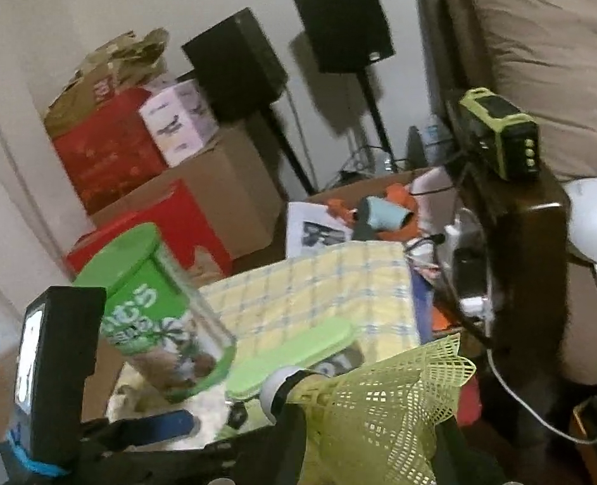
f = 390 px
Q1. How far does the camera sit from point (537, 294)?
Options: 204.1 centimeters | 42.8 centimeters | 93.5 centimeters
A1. 42.8 centimeters

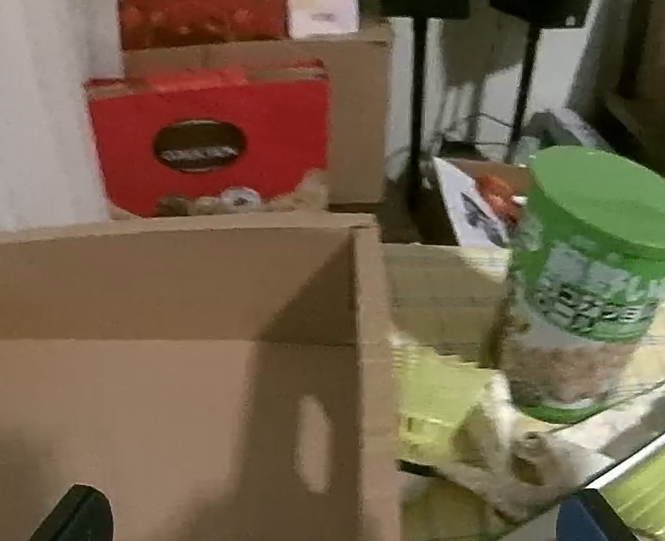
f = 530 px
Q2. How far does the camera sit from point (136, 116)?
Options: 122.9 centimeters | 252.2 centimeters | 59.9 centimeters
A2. 59.9 centimeters

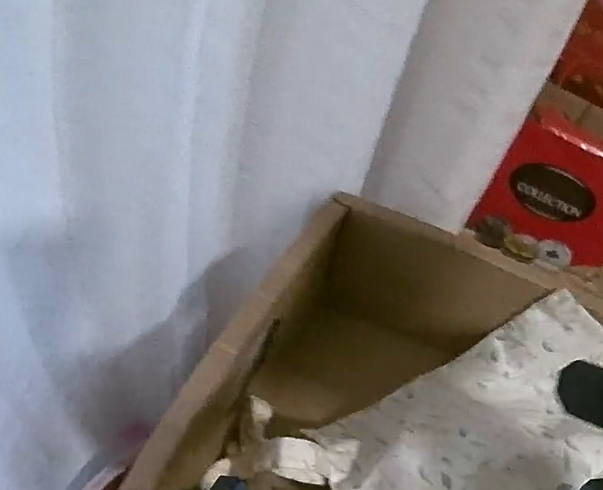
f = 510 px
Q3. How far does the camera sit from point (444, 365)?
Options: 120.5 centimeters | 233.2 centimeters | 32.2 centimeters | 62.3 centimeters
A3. 32.2 centimeters

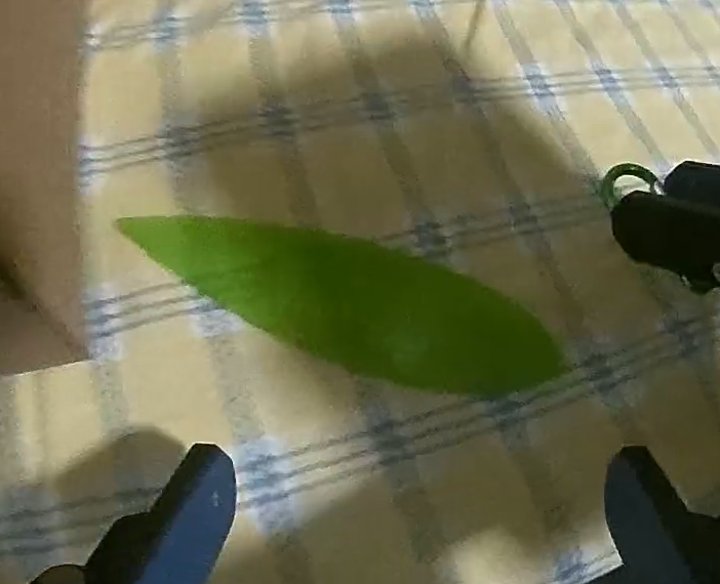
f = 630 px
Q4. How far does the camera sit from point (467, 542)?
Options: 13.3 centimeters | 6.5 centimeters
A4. 13.3 centimeters

